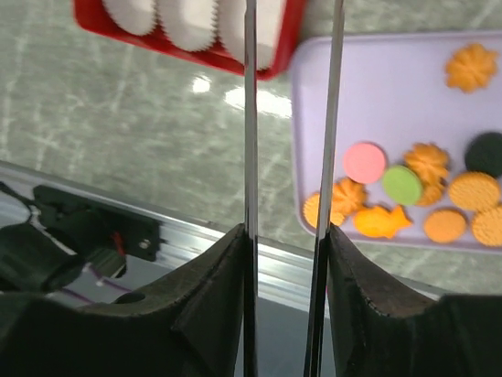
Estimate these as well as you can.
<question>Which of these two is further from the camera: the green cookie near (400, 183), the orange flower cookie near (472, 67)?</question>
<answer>the green cookie</answer>
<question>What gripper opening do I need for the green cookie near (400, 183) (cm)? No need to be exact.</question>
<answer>approx. 4 centimeters</answer>
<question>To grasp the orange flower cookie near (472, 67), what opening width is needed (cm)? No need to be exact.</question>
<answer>approx. 4 centimeters</answer>
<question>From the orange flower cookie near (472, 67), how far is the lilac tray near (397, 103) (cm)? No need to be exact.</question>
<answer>approx. 7 centimeters</answer>
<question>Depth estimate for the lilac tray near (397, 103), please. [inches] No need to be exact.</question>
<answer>approx. 14 inches</answer>
